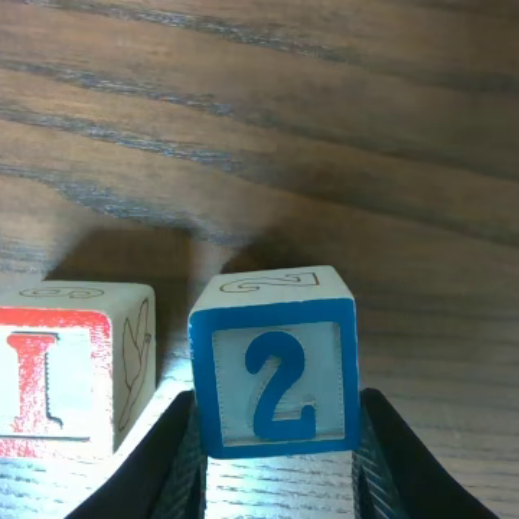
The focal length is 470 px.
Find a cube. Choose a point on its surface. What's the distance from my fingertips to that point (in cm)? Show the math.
Where the fingertips would meet: at (271, 429), depth ≈ 9.5 cm
Cube: at (271, 329), depth ≈ 8.1 cm
Forward = object depth − fingertip depth = 8.1 − 9.5 = -1.4 cm
Right of the fingertips ≈ 0.0 cm
Down from the fingertips ≈ -2.2 cm
Straight-line distance = √(forward² + right² + down²) = √((-1.4)² + 0.0² + (-2.2)²) = 2.6 cm
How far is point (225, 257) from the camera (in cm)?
11.5
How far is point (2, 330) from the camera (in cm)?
8.7
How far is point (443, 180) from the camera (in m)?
0.111
